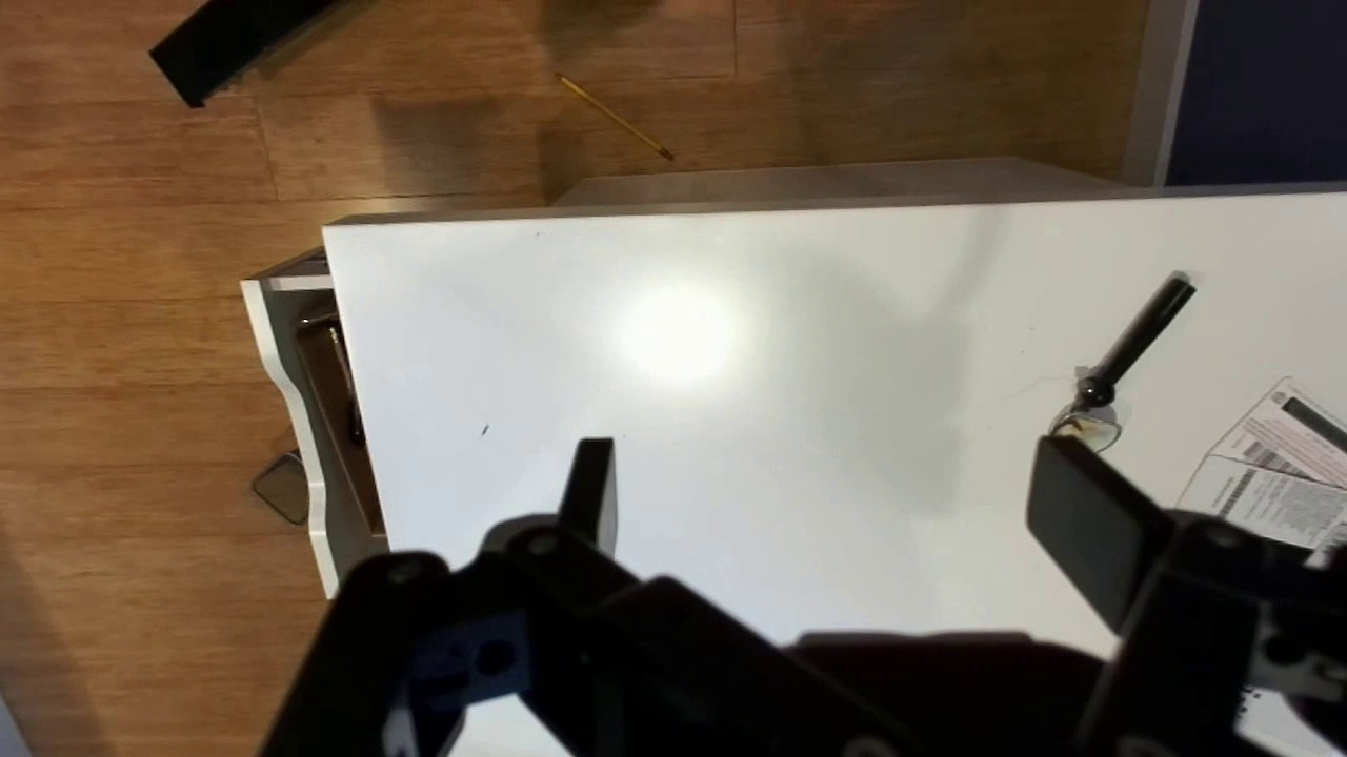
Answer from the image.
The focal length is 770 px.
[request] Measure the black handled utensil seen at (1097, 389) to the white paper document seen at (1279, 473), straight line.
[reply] Going straight from the black handled utensil seen at (1097, 389) to the white paper document seen at (1279, 473) covers 0.120 m.
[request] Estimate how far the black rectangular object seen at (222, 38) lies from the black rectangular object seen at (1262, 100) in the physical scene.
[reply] Measured in 3D, the distance from the black rectangular object seen at (1262, 100) to the black rectangular object seen at (222, 38) is 1.268 m.
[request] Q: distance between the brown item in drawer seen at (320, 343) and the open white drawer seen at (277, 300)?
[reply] Straight-line distance, the brown item in drawer seen at (320, 343) to the open white drawer seen at (277, 300): 0.068 m.
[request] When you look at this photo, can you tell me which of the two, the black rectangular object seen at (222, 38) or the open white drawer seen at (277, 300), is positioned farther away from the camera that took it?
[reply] Out of the black rectangular object seen at (222, 38) and the open white drawer seen at (277, 300), the one further from the camera is the black rectangular object.
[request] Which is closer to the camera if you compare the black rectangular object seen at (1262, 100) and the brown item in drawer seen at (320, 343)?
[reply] Looking at the black rectangular object seen at (1262, 100) and the brown item in drawer seen at (320, 343), the camera sits closer to the brown item in drawer.
